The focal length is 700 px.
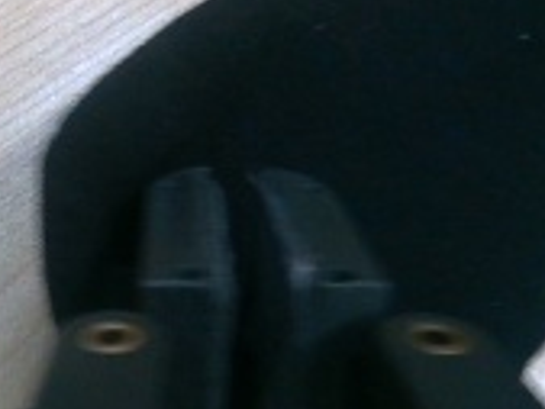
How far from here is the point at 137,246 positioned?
0.095 metres

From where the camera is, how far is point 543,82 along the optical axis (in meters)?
0.141

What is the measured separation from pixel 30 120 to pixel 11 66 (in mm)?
12

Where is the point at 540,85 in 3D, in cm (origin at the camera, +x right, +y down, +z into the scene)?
(4.9, -2.2, 14.0)

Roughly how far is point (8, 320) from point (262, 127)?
0.050 metres

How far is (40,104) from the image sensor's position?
118 mm

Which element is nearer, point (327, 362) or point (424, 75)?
point (327, 362)

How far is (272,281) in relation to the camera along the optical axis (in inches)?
3.29

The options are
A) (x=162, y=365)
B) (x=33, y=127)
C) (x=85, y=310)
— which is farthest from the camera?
(x=33, y=127)

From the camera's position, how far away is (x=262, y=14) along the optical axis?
0.414 feet

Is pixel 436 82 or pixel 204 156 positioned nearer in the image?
pixel 204 156

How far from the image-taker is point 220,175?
0.345ft

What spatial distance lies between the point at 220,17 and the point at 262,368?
0.220ft

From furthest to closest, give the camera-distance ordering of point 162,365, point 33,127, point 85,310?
point 33,127 → point 85,310 → point 162,365

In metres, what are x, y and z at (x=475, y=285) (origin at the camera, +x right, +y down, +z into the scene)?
(0.030, 0.012, 0.110)

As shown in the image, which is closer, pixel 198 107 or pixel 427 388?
pixel 427 388

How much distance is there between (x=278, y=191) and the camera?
0.314ft

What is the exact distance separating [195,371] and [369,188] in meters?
0.049

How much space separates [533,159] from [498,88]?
1.6cm

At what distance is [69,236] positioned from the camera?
0.326ft

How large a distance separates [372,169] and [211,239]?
41 millimetres

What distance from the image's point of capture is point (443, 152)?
0.402 ft

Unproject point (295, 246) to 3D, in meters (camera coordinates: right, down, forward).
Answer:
(0.002, 0.005, 0.083)
